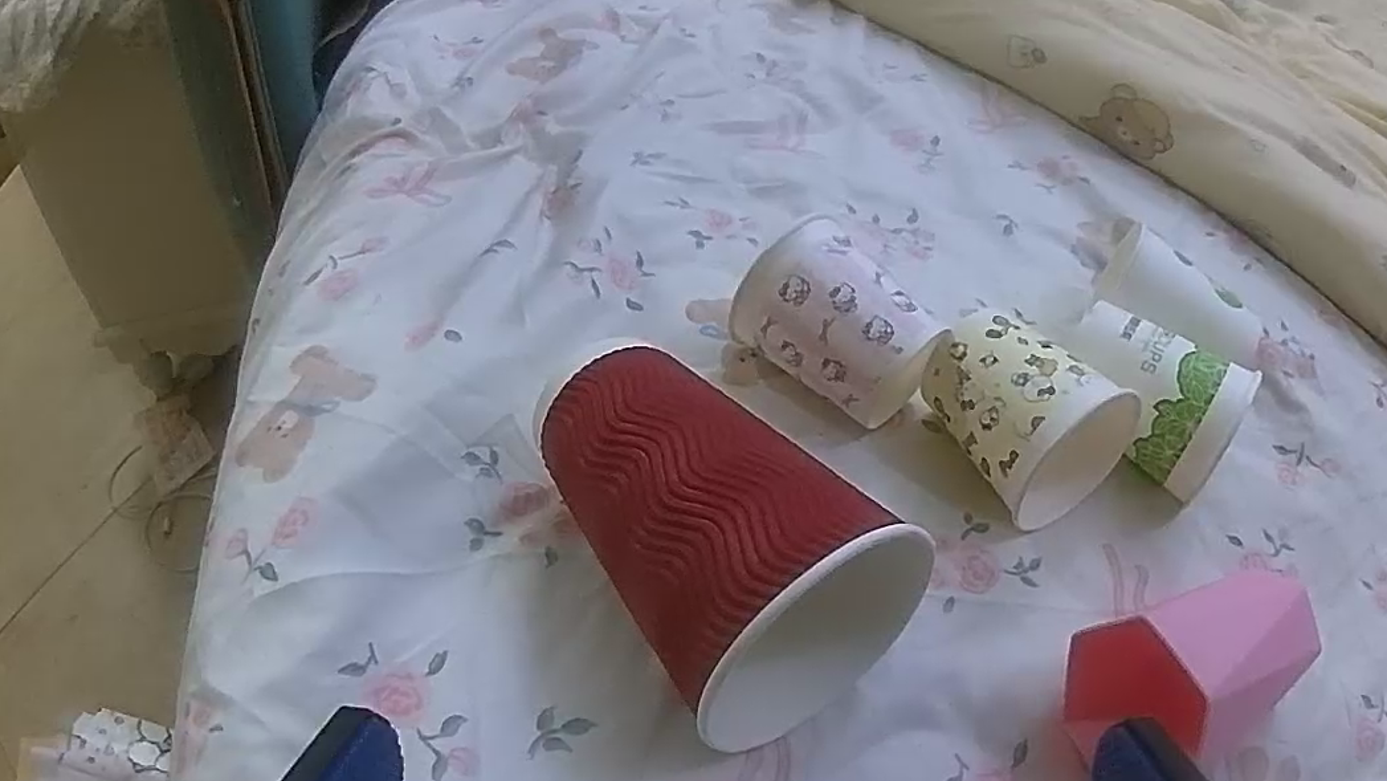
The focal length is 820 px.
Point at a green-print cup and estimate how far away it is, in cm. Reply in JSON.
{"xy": [1199, 397], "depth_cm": 29.6}
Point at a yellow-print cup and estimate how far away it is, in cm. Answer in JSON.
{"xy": [1044, 427], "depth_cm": 27.7}
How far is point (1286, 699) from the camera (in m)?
0.28
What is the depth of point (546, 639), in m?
0.26
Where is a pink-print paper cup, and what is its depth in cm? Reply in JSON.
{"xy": [816, 306], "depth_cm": 30.6}
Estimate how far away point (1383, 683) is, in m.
0.28
